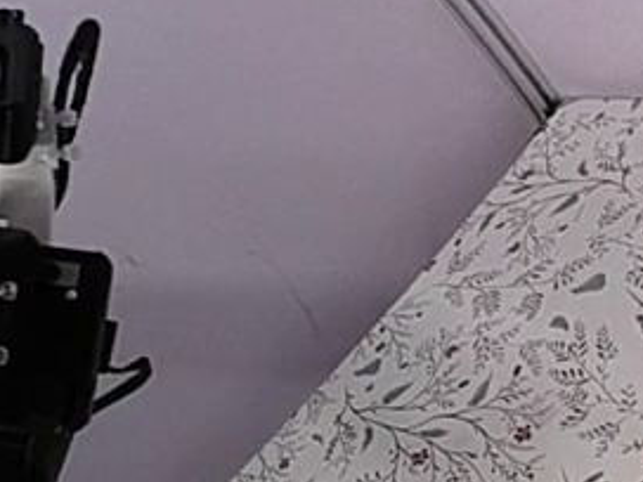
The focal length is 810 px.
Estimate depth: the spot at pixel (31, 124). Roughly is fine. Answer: 27 cm
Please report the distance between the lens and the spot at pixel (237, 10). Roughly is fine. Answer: 76 cm
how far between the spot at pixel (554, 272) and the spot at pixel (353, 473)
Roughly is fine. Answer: 23 cm
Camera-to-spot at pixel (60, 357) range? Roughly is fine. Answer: 26 cm
